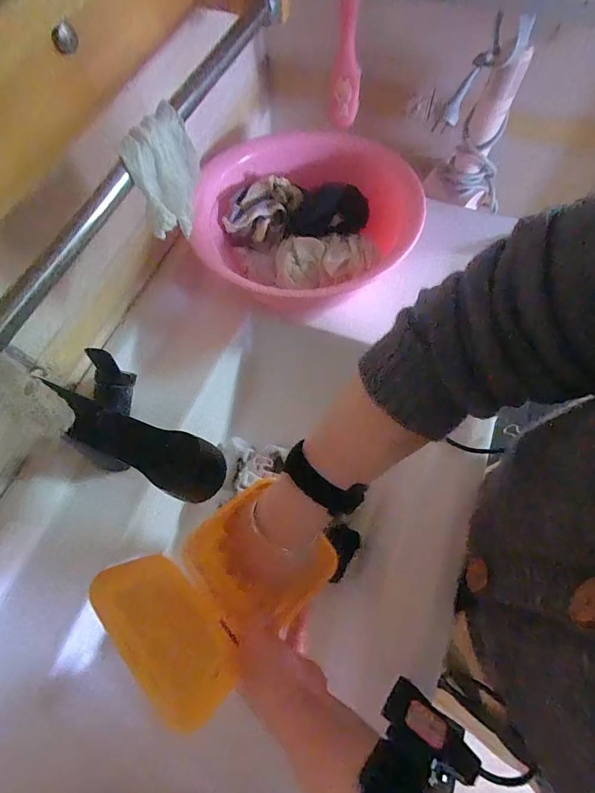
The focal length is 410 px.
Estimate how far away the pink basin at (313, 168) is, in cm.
53.4
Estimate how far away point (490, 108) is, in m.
0.490
